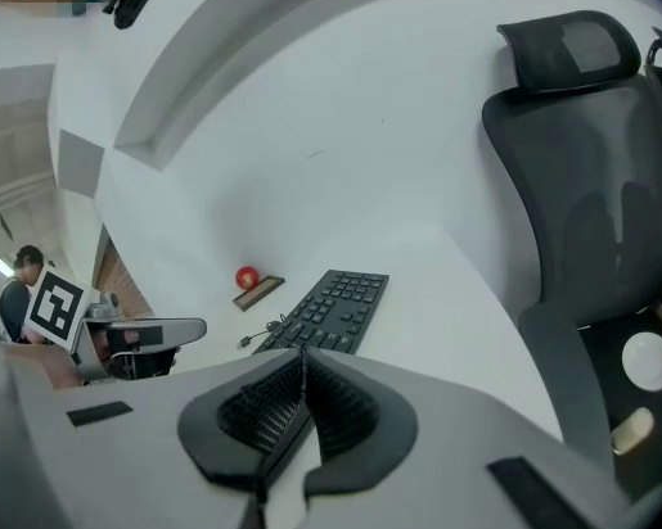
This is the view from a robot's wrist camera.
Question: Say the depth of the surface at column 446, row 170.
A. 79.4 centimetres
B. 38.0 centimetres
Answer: B

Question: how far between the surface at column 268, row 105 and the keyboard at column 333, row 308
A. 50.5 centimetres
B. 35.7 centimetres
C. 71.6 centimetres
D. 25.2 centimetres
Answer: A

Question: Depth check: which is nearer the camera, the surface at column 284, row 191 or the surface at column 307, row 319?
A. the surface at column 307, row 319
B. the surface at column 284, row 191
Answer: A

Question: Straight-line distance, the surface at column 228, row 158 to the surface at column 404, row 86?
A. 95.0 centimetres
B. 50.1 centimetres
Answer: B

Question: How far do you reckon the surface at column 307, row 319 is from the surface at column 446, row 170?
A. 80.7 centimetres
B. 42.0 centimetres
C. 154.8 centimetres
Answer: B

